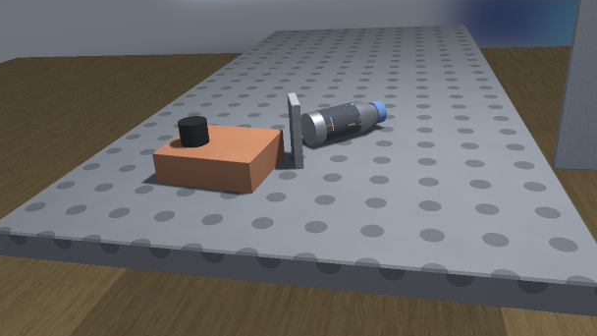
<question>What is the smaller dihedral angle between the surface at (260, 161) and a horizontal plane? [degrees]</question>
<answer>about 90 deg</answer>
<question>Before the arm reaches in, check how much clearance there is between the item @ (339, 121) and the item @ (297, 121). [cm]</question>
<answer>about 2 centimetres</answer>
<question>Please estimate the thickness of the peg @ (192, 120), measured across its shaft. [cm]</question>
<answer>about 3 centimetres</answer>
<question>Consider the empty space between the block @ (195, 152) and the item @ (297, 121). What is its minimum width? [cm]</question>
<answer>about 1 centimetre</answer>
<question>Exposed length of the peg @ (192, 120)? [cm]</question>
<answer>about 3 centimetres</answer>
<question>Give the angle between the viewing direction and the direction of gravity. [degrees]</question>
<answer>about 65 deg</answer>
